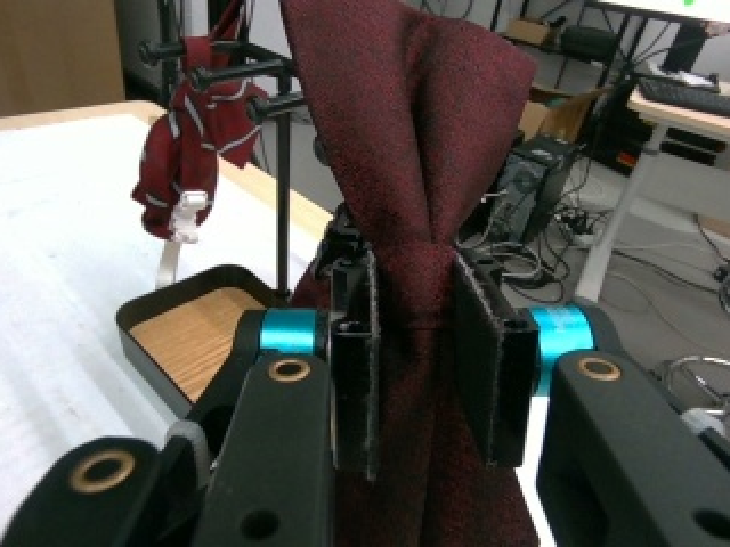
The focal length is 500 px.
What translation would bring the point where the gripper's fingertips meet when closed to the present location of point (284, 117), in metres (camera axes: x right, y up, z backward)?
(-0.052, 0.092, -0.159)

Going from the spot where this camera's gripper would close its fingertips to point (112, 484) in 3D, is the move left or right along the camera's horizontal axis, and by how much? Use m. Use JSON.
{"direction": "left", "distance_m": 0.034}

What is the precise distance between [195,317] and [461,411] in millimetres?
298

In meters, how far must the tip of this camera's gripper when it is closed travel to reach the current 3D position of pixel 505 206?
1.696

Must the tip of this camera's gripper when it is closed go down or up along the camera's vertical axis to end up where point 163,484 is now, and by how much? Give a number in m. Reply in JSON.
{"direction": "down", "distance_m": 0.016}

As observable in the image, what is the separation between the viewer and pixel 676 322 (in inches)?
61.69

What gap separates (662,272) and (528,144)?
69.9cm

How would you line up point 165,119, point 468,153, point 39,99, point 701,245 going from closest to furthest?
1. point 468,153
2. point 165,119
3. point 39,99
4. point 701,245

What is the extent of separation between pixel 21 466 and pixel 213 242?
233mm

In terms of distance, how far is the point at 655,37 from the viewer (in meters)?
2.474

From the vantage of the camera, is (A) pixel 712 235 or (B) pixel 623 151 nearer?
(A) pixel 712 235

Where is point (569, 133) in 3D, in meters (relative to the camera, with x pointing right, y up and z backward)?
(0.989, 0.680, -2.402)

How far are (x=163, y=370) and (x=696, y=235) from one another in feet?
7.838

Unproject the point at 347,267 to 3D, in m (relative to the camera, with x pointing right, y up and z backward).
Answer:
(-0.003, 0.001, -0.084)

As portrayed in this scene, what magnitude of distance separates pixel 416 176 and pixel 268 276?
348mm

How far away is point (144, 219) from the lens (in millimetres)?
298

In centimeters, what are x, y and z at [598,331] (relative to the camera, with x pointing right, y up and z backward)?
(3.8, -1.0, -8.1)

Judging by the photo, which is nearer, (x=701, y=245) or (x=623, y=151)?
(x=701, y=245)

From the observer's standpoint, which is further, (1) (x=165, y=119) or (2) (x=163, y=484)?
(1) (x=165, y=119)

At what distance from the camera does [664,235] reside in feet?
6.784

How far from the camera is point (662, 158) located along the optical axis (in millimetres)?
1531

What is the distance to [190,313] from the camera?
13.93 inches

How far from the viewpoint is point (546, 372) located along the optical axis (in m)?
0.078

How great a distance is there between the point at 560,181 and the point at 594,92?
2.578 feet

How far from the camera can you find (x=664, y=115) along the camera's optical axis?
111.6 centimetres

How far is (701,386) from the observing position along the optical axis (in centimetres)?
126.2

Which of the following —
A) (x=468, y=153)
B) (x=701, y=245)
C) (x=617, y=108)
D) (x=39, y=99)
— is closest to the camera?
(x=468, y=153)
